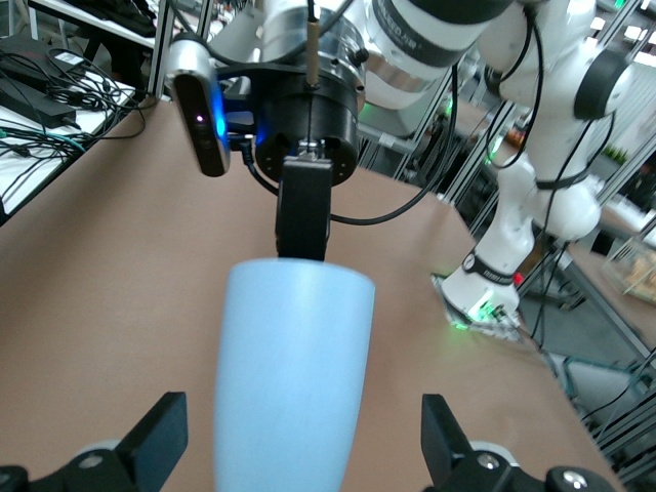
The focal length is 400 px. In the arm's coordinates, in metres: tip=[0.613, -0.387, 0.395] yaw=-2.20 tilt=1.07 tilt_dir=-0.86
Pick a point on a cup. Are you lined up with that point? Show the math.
Cup: at (292, 380)
Where the gripper would land if lowered vertically: (282, 438)
Offset right in the image: about -0.003 m
Offset up in the image: about 0.019 m
Image right, in the arm's axes = (cos(yaw), sin(yaw)) = (cos(-2.20), sin(-2.20)) = (-0.589, -0.808)
Image up, in the arm's axes = (-sin(yaw), cos(yaw)) = (0.808, -0.589)
Move = offset right * image right + offset up * image up = -0.003 * (-0.589, -0.808) + 0.019 * (0.808, -0.589) = (0.017, -0.009) m
Goal = tip + move = (0.613, -0.387) + (0.017, -0.009) = (0.630, -0.396) m
Length of the move = sqrt(0.017^2 + (-0.009)^2) = 0.019 m
Lined up (within 0.02 m)? 0.019 < 0.02, so yes
